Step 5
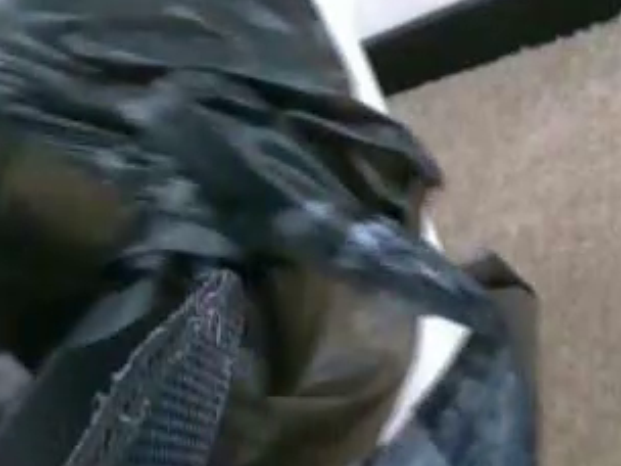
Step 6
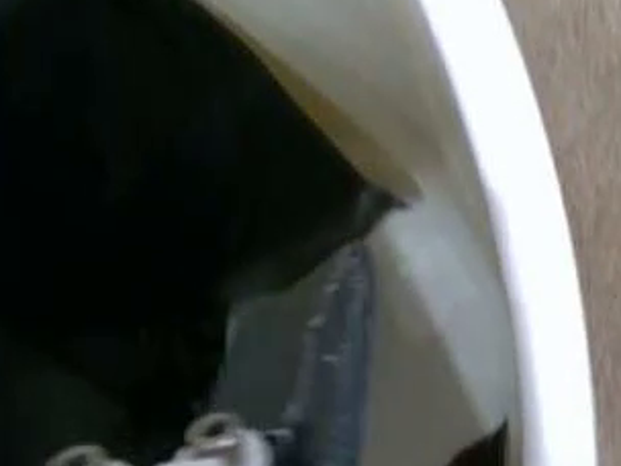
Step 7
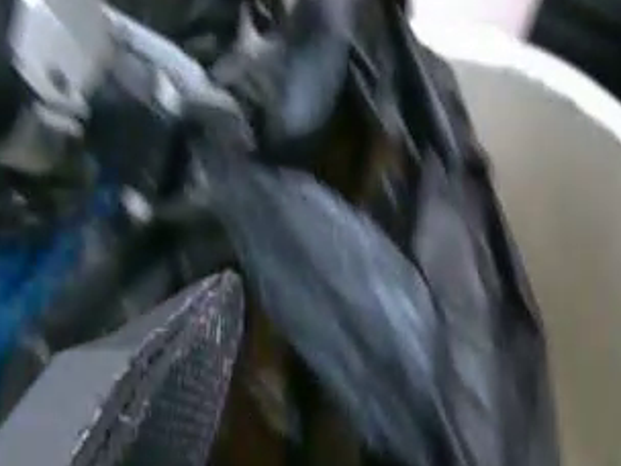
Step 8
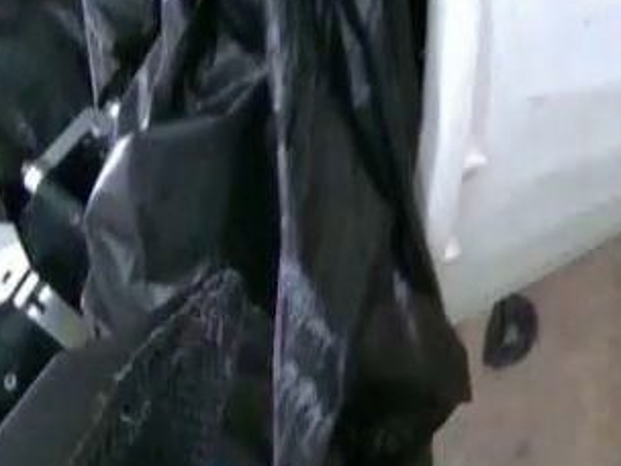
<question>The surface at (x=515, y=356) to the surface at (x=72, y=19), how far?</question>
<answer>The real-world distance between the surface at (x=515, y=356) and the surface at (x=72, y=19) is approximately 54.0 centimetres.</answer>
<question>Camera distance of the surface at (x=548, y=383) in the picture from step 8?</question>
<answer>The camera depth at the surface at (x=548, y=383) in the picture from step 8 is 58.8 centimetres.</answer>
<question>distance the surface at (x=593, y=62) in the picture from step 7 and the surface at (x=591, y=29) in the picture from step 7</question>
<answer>As the crow flies, the surface at (x=593, y=62) in the picture from step 7 to the surface at (x=591, y=29) in the picture from step 7 is 1.5 centimetres.</answer>
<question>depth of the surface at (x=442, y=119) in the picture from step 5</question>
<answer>The camera is separated from the surface at (x=442, y=119) in the picture from step 5 by 60.8 centimetres.</answer>
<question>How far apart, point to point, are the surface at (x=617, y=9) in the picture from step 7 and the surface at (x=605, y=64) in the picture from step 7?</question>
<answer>The straight-line distance between the surface at (x=617, y=9) in the picture from step 7 and the surface at (x=605, y=64) in the picture from step 7 is 2.6 centimetres.</answer>
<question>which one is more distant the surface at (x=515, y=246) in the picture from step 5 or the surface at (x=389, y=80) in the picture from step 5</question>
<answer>Between the surface at (x=515, y=246) in the picture from step 5 and the surface at (x=389, y=80) in the picture from step 5, the one lying at greater depth is the surface at (x=389, y=80) in the picture from step 5.</answer>
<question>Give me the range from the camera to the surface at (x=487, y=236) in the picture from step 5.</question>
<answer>Measured from the camera, the surface at (x=487, y=236) in the picture from step 5 is 50.4 centimetres away.</answer>
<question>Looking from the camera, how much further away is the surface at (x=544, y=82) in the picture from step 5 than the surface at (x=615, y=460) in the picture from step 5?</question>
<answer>Along the viewing axis, the surface at (x=544, y=82) in the picture from step 5 lies beyond the surface at (x=615, y=460) in the picture from step 5 by 20.8 centimetres.</answer>
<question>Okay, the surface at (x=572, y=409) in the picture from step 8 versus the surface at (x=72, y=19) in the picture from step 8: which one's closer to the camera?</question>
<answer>From the camera's viewpoint, the closer of the surface at (x=572, y=409) in the picture from step 8 and the surface at (x=72, y=19) in the picture from step 8 is the surface at (x=572, y=409) in the picture from step 8.</answer>
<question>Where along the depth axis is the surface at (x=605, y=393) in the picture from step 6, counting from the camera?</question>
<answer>The surface at (x=605, y=393) in the picture from step 6 appears at a camera distance of 32.5 centimetres.</answer>
